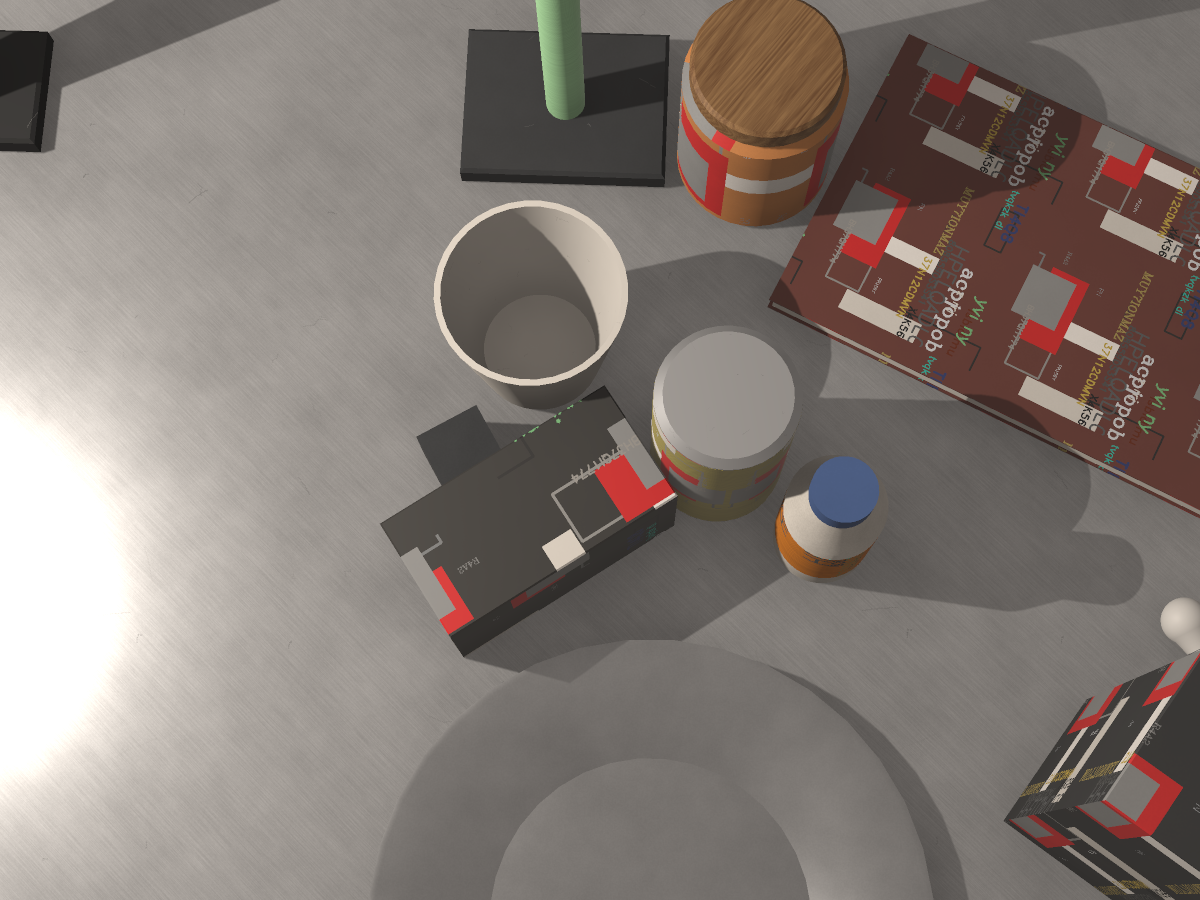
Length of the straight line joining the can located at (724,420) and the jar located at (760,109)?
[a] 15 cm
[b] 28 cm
a
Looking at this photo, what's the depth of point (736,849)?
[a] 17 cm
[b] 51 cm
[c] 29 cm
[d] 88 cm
d
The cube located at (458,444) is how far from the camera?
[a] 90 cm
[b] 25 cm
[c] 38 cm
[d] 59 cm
a
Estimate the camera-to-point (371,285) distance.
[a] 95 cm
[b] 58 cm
a
